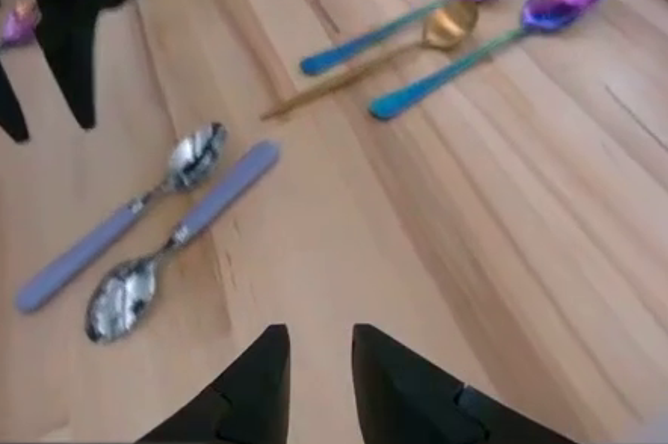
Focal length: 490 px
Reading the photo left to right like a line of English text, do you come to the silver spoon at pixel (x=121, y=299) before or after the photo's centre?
before
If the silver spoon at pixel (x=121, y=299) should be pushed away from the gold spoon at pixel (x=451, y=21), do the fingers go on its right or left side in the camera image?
right
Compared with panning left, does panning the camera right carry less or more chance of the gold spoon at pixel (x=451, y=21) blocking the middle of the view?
more
